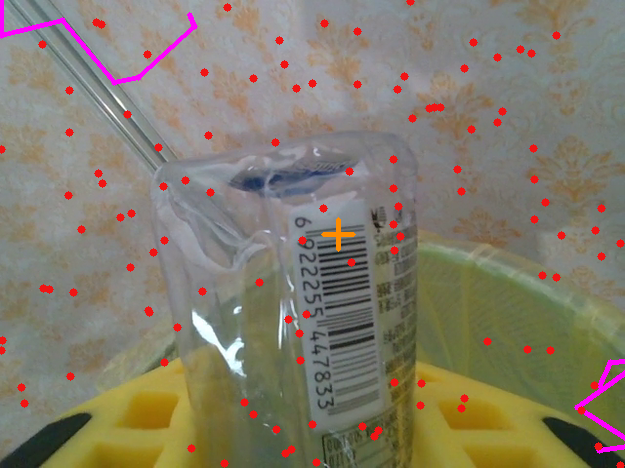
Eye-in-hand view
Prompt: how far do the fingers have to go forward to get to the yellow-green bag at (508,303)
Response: approx. 6.6 centimetres

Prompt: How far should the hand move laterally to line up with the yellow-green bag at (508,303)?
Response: 8.3 centimetres to the right

